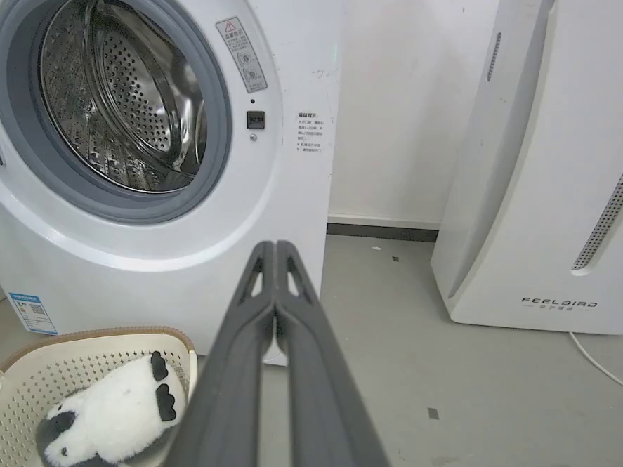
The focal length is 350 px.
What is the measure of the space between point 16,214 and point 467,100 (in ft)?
3.10

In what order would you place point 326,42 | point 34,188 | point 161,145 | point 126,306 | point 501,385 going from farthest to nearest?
point 161,145 → point 501,385 → point 126,306 → point 34,188 → point 326,42

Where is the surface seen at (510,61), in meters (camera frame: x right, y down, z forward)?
(0.307, -0.267, 0.564)

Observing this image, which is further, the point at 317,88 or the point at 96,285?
the point at 96,285

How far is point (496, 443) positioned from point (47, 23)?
91.0 centimetres

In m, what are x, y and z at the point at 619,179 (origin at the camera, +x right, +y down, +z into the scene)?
(0.463, -0.082, 0.563)

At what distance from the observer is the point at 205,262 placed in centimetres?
51.6

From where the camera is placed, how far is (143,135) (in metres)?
0.80

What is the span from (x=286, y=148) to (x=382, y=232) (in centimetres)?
68.1

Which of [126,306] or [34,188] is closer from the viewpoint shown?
[34,188]

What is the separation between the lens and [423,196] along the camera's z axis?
983 millimetres

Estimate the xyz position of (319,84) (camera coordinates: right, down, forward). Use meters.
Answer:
(0.008, -0.161, 0.376)

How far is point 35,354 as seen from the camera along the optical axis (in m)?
0.49

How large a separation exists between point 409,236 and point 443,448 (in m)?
0.59

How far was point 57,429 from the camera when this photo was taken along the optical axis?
17.41 inches

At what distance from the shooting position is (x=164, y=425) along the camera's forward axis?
474 mm

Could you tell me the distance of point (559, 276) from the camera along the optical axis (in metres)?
0.68

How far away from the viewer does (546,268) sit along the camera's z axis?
0.68 metres

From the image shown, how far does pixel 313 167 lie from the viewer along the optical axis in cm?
42.6

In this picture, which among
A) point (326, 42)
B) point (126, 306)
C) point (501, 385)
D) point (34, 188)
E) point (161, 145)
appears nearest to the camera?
point (326, 42)

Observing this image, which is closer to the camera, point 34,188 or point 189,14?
point 189,14

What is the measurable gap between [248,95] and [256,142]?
5.7 centimetres

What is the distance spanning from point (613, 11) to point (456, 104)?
407 millimetres
